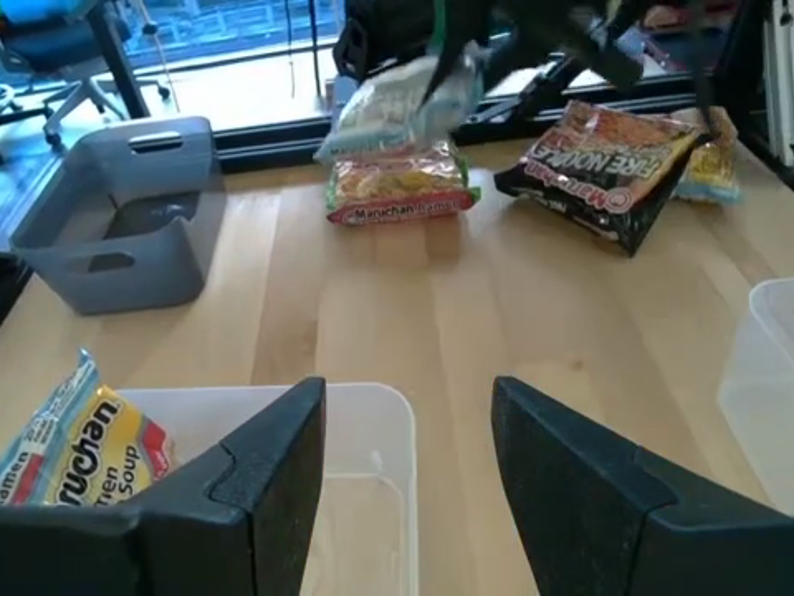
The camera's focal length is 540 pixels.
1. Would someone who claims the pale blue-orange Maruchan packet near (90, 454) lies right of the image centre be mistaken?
Yes
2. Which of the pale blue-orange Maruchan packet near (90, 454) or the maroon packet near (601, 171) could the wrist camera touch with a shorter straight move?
The pale blue-orange Maruchan packet
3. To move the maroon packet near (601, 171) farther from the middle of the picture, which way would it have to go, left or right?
Right
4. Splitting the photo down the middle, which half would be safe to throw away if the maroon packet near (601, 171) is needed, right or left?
Left
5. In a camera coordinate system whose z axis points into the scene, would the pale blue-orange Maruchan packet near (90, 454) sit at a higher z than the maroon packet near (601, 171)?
No
